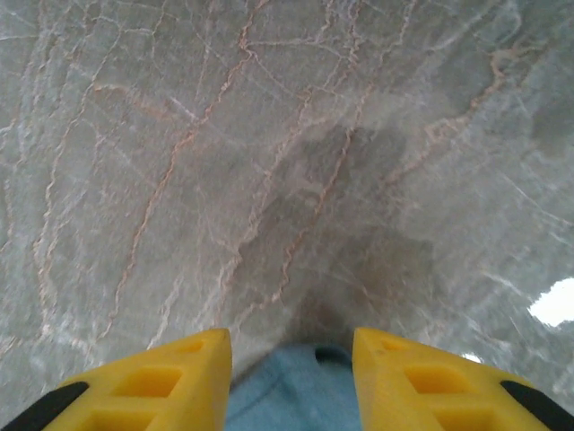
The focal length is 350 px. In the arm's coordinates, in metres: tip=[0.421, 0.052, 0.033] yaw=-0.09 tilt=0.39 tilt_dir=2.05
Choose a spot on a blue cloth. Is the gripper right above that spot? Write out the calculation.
Blue cloth: pixel (300, 390)
Going straight down, the gripper lands at: (302, 320)
Error right in the picture ≈ 0.000 m
Error up in the picture ≈ -0.020 m
Picture right, in the arm's axes = (cos(yaw), sin(yaw)) = (cos(-0.09), sin(-0.09)) = (0.996, -0.090)
Picture up, in the arm's axes = (-sin(yaw), cos(yaw)) = (0.090, 0.996)
Move = error right · picture right + error up · picture up = 0.000 · (0.996, -0.090) + (-0.020) · (0.090, 0.996) = (-0.002, -0.020) m
Goal = tip + move = (0.421, 0.052) + (-0.002, -0.020) = (0.419, 0.032) m
Length of the move = √((-0.002)² + (-0.020)²) = 0.02010 m
Lined up (within 0.02 m)? 0.02010 ≥ 0.02, so no
